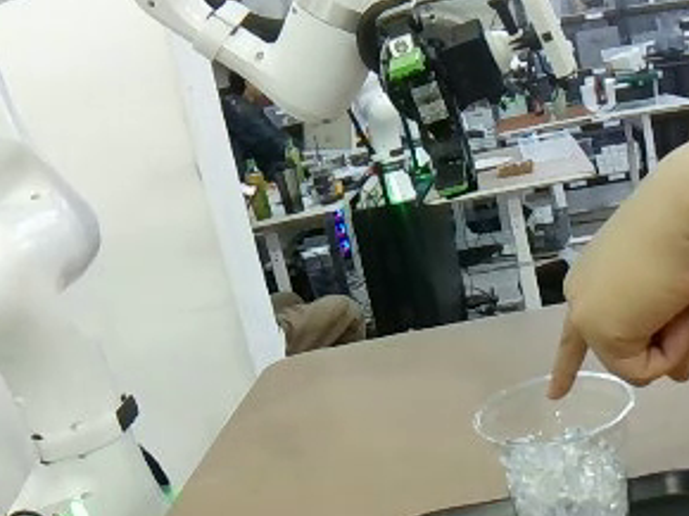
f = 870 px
is the point at (535,165) behind the point at (181,193) depth-wise
Yes.
How far away does the point at (174,127) sit from the point where this was shot?
1.98 m.
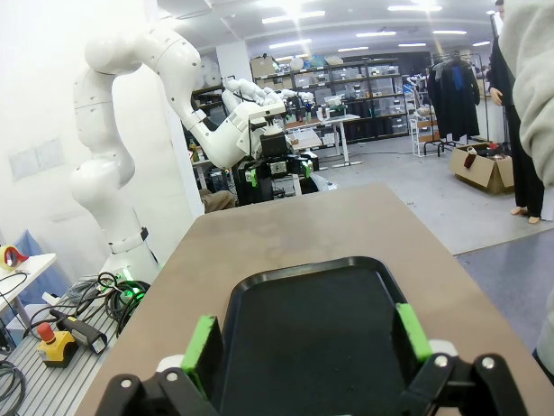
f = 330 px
is the point at (156,148) behind the point at (91,132) depth-wise
Yes.
How far away does the point at (85,175) sit from the point where this was shot?
0.71 m.
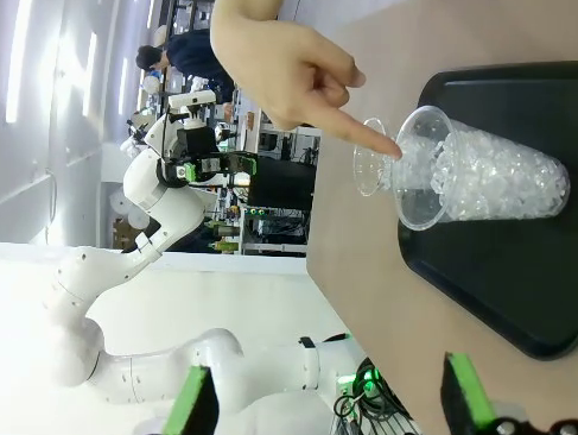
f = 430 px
is the point at (378,283) behind the point at (560,139) depth-wise
Yes.
How far away does the point at (553,382) sit from the point where this was shot?
0.35 m.
